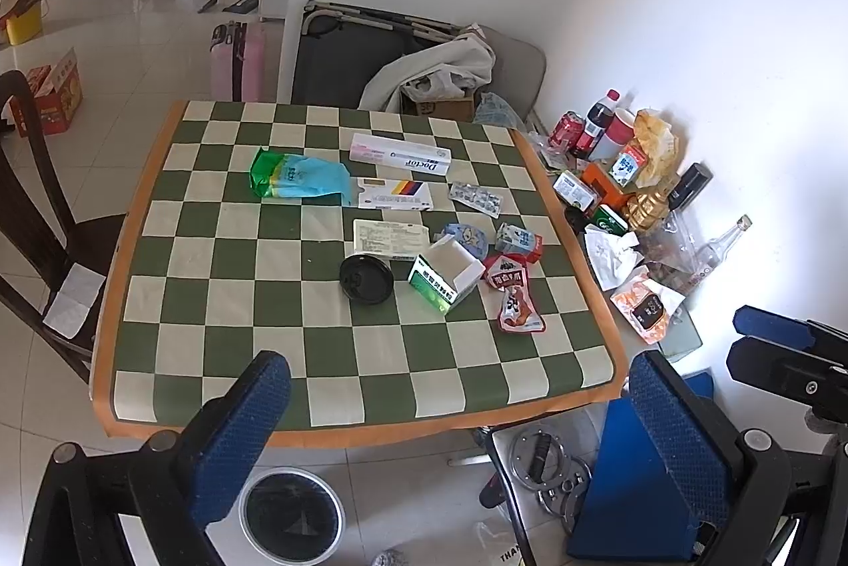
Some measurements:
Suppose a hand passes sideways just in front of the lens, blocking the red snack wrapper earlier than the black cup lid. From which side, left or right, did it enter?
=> Right.
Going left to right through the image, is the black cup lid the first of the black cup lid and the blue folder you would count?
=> Yes.
